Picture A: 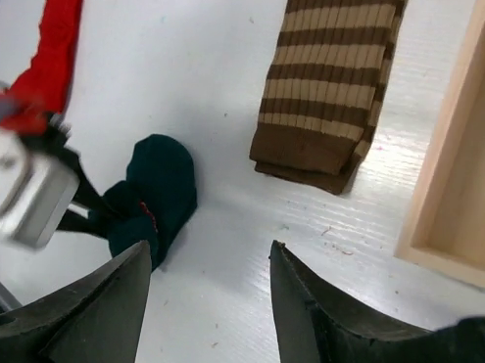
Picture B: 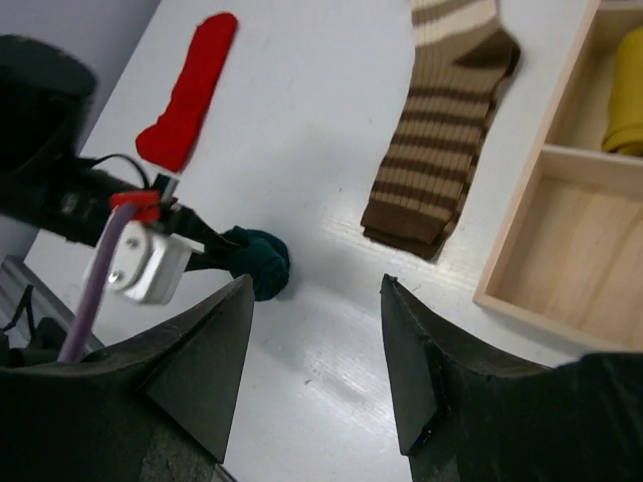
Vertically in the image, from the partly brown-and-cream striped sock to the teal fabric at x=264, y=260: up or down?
Down.
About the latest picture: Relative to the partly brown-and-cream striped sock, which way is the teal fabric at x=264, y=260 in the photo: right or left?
Left.
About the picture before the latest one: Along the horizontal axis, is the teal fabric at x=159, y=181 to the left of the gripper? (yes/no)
Yes.
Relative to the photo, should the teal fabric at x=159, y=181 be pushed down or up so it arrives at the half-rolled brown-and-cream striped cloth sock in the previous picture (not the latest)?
Up.
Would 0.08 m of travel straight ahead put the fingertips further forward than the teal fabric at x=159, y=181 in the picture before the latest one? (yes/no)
No.
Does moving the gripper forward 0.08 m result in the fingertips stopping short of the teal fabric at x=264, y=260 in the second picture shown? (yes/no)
Yes.
